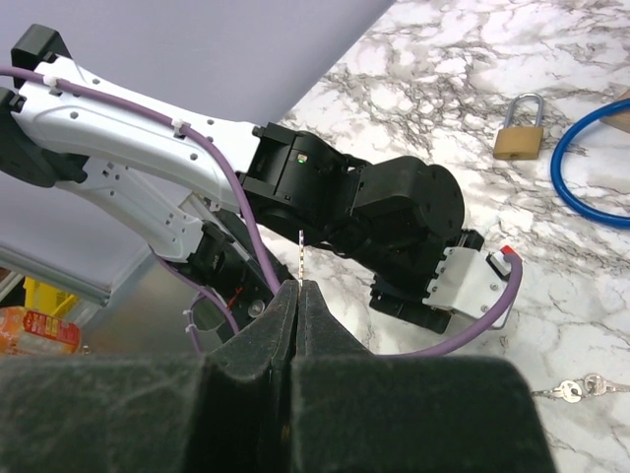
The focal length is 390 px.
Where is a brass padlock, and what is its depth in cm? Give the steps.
Location: (517, 142)
Endpoints: (504, 124), (542, 131)
Size in pixels = √((542 − 504)² + (131 − 124)²) = 39 px
Real size ≈ 5.7 cm
Depth = focal length × real size / size in pixels = 390 × 5.7 / 39 = 57.0 cm
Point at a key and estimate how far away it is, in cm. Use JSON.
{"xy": [596, 384], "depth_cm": 37.2}
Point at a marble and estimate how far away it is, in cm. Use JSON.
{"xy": [423, 89], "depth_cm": 68.0}
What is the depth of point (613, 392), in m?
0.364
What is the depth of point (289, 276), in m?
0.623
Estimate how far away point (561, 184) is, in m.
0.471
